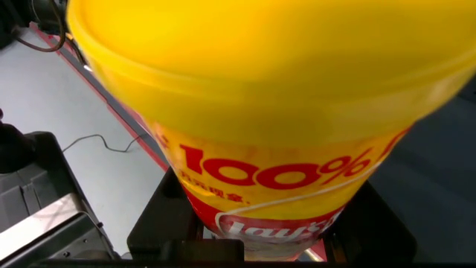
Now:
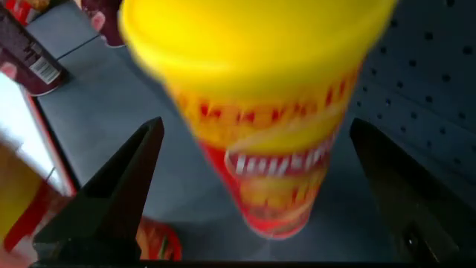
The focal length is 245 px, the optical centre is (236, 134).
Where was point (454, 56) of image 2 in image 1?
out of view
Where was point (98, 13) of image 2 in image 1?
out of view
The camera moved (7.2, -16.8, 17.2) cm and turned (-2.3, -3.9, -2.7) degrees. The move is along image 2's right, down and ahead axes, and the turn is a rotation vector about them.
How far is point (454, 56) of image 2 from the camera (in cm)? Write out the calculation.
Same point in image 1: out of view, so can't triangulate
Depth ~ 17.4 cm
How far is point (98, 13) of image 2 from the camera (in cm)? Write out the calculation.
Same point in image 1: out of view, so can't triangulate
Depth ~ 34.9 cm
